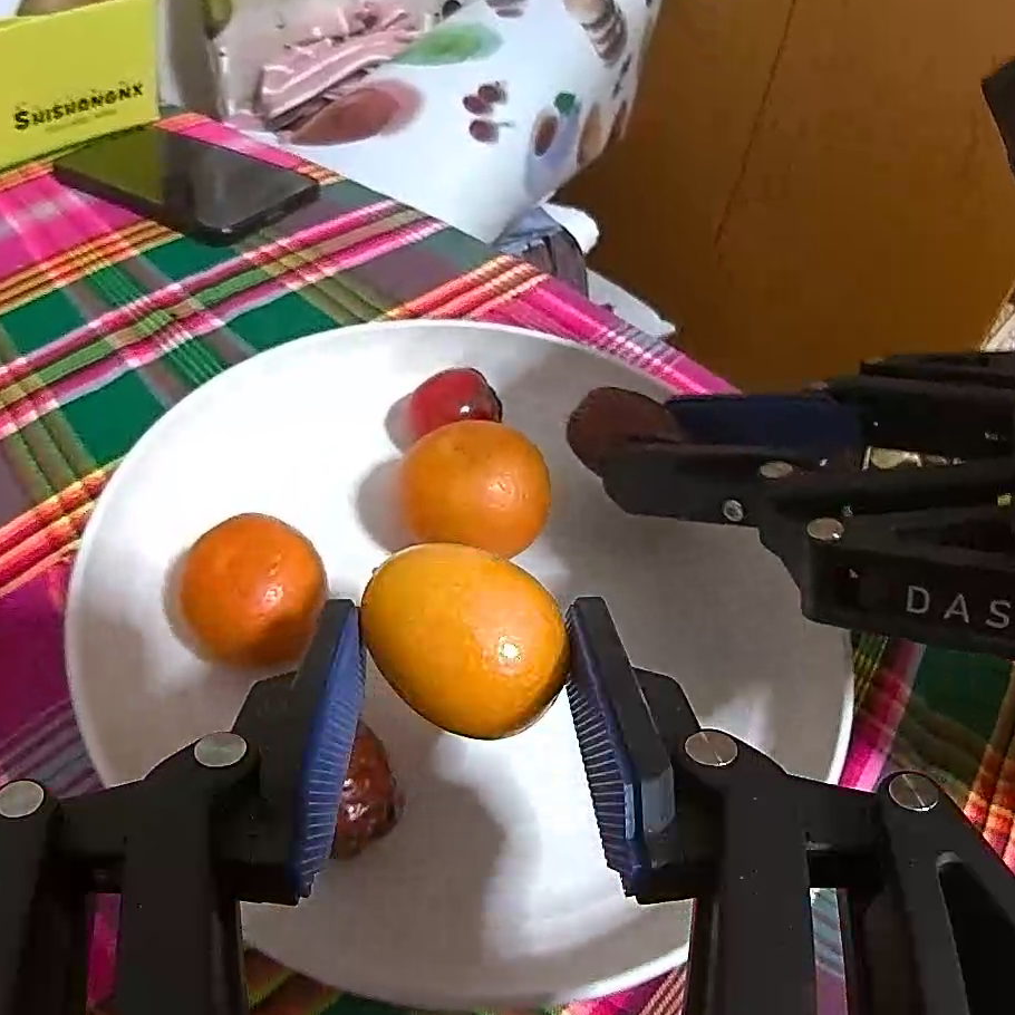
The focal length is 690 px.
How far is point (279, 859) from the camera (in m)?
0.063
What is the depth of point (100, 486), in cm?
18.9
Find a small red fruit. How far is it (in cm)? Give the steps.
Position in the image: (455, 402)
Endpoints: (403, 413), (493, 390)
Span in the image = √((493 − 403)² + (413 − 390)²) = 93 px
Real span ≈ 2.8 cm
Distance from the camera = focal length × real span / span in the image = 690 × 2.8 / 93 = 20.8 cm
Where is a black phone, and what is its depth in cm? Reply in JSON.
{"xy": [185, 181], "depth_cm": 31.8}
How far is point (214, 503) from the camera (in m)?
0.179
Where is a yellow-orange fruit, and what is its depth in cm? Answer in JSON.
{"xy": [466, 638], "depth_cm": 10.6}
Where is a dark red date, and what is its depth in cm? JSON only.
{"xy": [366, 792], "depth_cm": 12.0}
